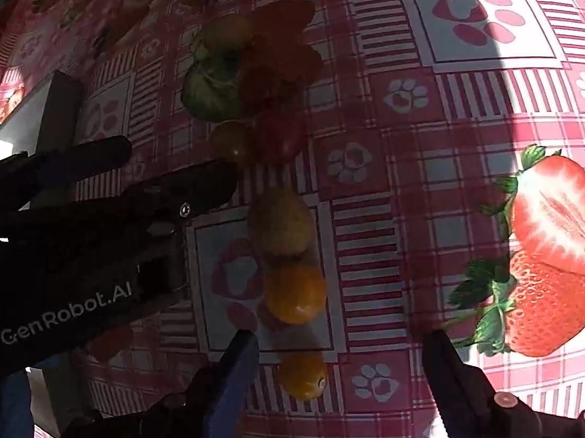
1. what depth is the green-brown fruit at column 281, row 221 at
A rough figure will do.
Maybe 12cm.
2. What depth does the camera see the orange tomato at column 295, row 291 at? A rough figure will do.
It's roughly 12cm from the lens.
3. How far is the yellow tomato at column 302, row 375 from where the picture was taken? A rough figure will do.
12cm.
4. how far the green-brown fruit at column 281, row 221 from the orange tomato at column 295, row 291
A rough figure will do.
Approximately 3cm.
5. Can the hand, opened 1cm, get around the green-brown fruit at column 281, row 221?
no
